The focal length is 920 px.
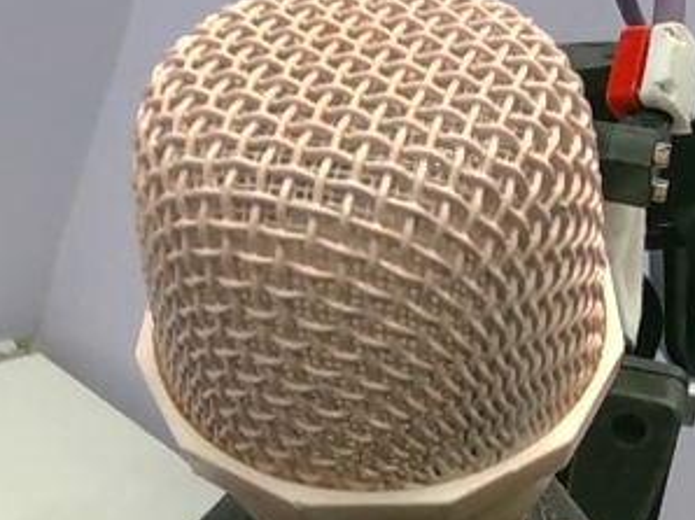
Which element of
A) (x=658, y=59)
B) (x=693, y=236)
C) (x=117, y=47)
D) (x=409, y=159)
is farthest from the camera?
(x=117, y=47)

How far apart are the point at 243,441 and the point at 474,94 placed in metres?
0.036

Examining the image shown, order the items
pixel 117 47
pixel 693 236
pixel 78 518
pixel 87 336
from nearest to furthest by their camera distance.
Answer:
1. pixel 693 236
2. pixel 78 518
3. pixel 117 47
4. pixel 87 336

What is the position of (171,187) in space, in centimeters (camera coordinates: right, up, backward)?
(-1.4, 0.6, -7.8)

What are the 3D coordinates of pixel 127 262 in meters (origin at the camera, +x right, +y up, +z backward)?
(-0.219, -0.005, -0.953)

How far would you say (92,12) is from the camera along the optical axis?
87.3 cm

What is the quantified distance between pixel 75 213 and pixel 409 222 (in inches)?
37.23

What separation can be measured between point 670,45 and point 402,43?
136 millimetres

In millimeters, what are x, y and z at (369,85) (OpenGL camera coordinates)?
(2, 14, -78)

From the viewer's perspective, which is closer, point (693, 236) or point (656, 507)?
point (656, 507)

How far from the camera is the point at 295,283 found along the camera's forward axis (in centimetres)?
7.4

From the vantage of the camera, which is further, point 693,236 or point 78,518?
point 78,518

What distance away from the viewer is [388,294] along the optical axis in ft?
0.237

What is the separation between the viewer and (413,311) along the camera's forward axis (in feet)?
0.239

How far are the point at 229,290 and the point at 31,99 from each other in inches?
33.25

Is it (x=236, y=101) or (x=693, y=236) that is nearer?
(x=236, y=101)

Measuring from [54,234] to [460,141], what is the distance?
0.951 metres

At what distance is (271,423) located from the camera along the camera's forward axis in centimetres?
7.9

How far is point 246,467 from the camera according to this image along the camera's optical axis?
8.4cm

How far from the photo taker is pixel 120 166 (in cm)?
93.9

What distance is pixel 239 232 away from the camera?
0.074 meters

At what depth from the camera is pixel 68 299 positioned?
3.268 ft
